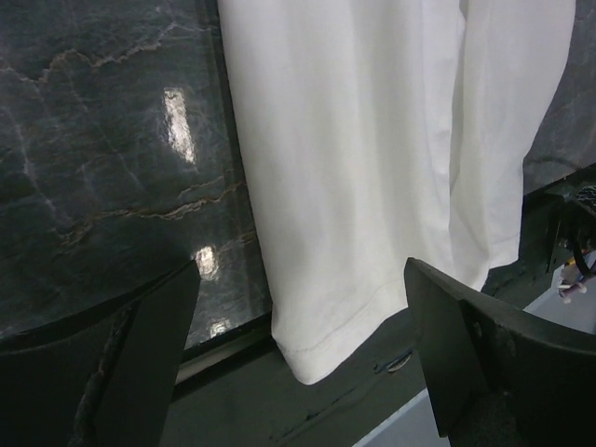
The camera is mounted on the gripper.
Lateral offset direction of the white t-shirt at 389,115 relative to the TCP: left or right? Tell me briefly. Right for the white t-shirt at 389,115.
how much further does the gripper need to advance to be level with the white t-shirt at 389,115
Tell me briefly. Something like 7.4 centimetres.
